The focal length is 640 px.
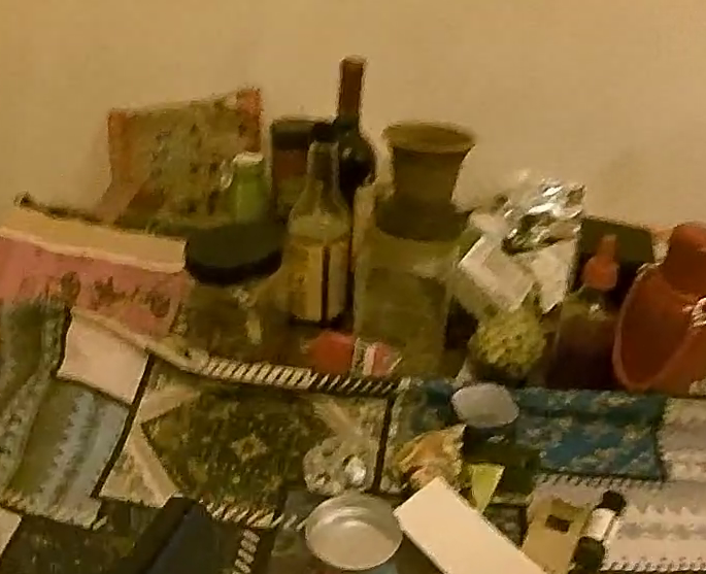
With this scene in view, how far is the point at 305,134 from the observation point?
28.43 inches

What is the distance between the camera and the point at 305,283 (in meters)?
0.67

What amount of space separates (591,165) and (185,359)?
0.57 meters

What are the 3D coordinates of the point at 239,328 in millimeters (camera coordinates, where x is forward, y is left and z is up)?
(582, 106, -37)

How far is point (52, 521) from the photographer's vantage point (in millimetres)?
453

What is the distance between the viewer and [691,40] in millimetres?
686

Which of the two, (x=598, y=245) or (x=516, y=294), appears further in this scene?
(x=516, y=294)

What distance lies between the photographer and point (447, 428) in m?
0.54

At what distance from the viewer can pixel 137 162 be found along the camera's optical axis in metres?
0.86

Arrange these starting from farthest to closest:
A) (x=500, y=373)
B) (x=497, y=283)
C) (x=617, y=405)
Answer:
(x=497, y=283) → (x=500, y=373) → (x=617, y=405)

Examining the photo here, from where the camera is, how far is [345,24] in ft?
2.48

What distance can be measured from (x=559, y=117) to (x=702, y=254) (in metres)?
0.34

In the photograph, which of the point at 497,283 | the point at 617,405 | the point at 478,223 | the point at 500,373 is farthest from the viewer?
the point at 478,223

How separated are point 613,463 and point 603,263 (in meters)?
0.19

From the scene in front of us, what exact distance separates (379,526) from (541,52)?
1.942 ft

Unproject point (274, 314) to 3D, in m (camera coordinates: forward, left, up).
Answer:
(0.608, 0.076, -0.026)

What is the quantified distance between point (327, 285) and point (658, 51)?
50.9 centimetres

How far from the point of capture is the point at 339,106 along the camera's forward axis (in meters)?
0.67

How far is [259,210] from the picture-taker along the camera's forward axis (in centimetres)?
76.1

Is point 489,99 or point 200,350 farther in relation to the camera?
point 489,99

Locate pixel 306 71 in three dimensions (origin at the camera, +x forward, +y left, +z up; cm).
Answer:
(79.4, 6.7, 28.0)

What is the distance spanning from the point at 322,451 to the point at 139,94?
597 mm
